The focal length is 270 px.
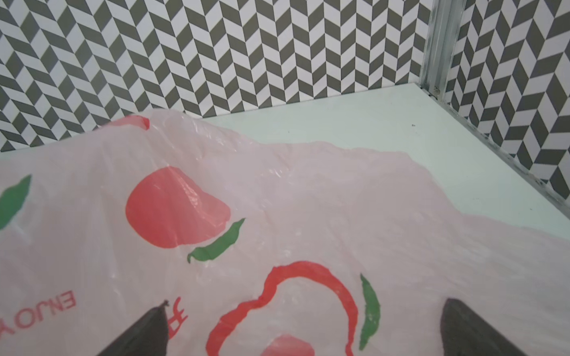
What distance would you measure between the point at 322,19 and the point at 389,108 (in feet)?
0.53

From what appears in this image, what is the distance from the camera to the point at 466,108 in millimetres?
398

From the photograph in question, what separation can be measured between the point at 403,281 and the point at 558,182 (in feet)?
0.80

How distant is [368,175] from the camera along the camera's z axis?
0.28 meters

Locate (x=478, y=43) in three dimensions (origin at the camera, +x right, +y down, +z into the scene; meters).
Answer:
(0.257, -0.168, 0.350)

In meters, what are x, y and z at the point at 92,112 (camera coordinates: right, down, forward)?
(-0.317, -0.101, 0.435)

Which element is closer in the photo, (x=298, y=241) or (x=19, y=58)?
(x=298, y=241)

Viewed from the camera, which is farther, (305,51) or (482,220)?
(305,51)

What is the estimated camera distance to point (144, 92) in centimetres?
42.6

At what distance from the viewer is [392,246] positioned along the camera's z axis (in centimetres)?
22.4

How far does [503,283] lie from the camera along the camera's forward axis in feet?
0.64

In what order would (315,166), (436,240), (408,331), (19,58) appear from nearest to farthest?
(408,331), (436,240), (315,166), (19,58)

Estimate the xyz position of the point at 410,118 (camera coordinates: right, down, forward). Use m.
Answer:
(0.173, -0.078, 0.368)

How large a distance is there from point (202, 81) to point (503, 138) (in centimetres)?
43.8

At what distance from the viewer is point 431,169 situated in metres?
0.29

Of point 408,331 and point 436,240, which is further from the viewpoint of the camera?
point 436,240

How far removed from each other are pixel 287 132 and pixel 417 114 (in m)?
0.18

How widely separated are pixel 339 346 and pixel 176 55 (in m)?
0.41

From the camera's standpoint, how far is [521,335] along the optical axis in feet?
0.57

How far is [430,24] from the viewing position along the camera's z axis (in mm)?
410

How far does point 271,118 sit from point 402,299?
0.28 metres

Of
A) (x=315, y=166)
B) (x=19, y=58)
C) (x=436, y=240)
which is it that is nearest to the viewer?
(x=436, y=240)

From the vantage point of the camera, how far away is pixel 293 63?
0.43 metres
